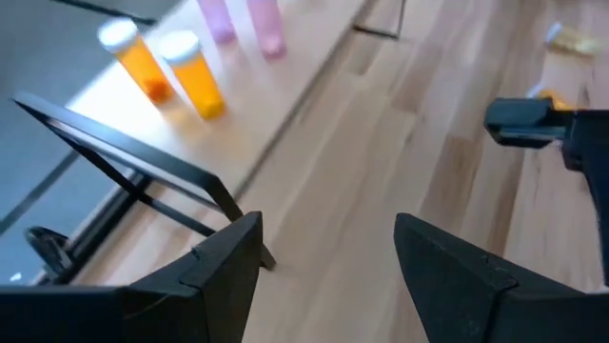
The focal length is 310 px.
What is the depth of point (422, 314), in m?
0.087
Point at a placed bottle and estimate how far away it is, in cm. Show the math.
Pixel: (178, 46)
Edges: (173, 32), (209, 118)
Size in pixels = √((209 − 173)² + (118 − 32)²) = 93 px
Actual size ≈ 6.4 cm
Distance from the camera = focal length × actual size ÷ size in pixels = 310 × 6.4 ÷ 93 = 21.3 cm
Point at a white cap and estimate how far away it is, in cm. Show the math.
Pixel: (117, 32)
Edges: (101, 42), (135, 25)
Size in pixels = √((135 − 101)² + (42 − 25)²) = 38 px
Actual size ≈ 2.6 cm
Distance from the camera = focal length × actual size ÷ size in pixels = 310 × 2.6 ÷ 38 = 21.2 cm
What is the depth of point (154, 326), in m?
0.043
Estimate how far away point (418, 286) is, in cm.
8.9
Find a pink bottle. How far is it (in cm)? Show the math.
Pixel: (261, 20)
Edges: (255, 30), (282, 23)
Size in pixels = √((282 − 255)² + (30 − 23)²) = 28 px
Actual size ≈ 2.4 cm
Distance from the camera = focal length × actual size ÷ size in pixels = 310 × 2.4 ÷ 28 = 26.6 cm
